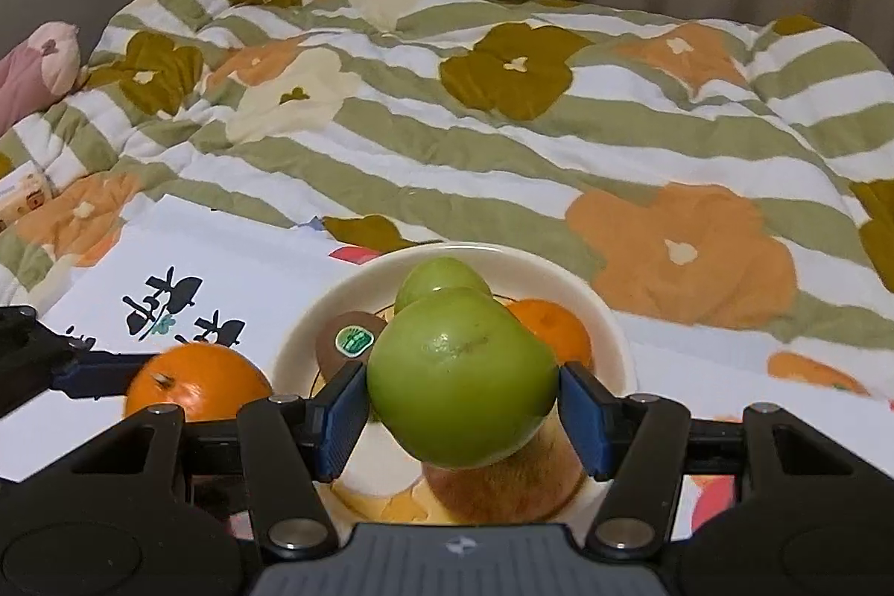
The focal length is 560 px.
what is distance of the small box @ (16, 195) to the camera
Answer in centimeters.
about 76.0 centimeters
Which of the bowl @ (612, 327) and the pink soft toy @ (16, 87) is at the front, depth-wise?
the bowl
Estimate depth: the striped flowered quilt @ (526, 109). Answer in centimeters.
about 84.0 centimeters
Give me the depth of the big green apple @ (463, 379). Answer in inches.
about 4.9 inches
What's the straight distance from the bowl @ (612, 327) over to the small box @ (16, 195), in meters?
about 0.999 meters
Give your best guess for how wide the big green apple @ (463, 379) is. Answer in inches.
about 1.8 inches
